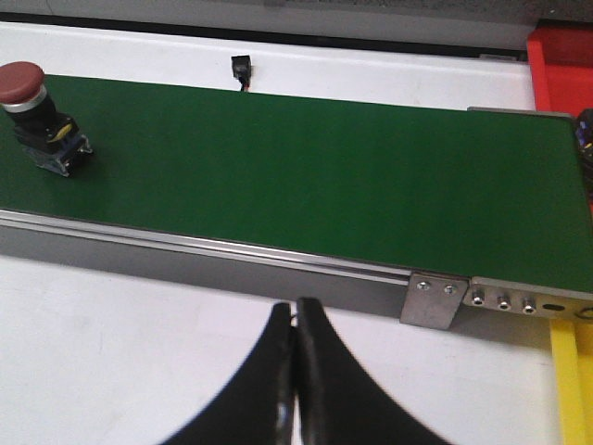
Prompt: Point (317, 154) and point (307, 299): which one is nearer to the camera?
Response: point (307, 299)

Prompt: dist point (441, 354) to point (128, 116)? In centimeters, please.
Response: 30.3 cm

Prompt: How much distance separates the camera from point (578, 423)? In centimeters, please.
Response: 25.5 cm

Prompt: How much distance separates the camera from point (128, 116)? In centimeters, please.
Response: 37.9 cm

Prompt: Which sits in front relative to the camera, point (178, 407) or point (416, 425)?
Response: point (416, 425)

